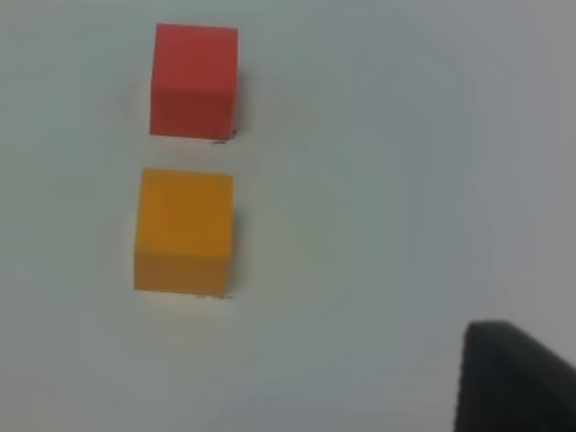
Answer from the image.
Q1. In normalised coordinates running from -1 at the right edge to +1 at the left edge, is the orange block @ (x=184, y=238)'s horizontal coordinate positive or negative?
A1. Positive.

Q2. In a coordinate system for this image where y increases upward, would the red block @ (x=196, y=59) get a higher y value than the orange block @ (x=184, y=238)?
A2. Yes.

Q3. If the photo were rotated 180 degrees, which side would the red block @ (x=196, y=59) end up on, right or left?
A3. Right.

